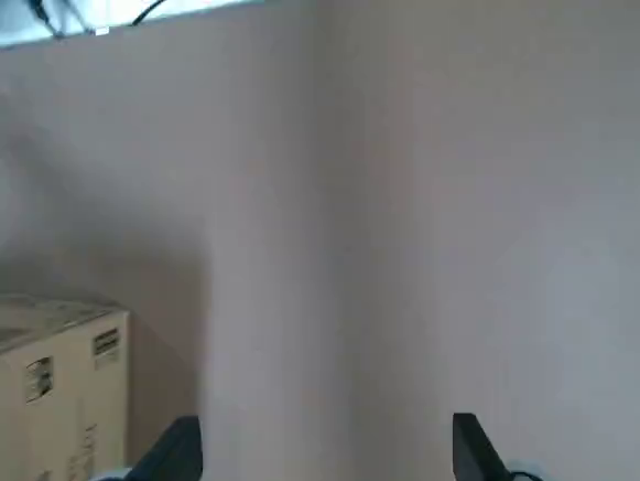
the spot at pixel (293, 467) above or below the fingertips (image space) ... below
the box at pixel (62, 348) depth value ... 45 centimeters
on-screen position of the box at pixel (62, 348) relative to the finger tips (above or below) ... above
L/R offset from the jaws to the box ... left by 30 centimeters
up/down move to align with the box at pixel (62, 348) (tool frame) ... down by 7 centimeters
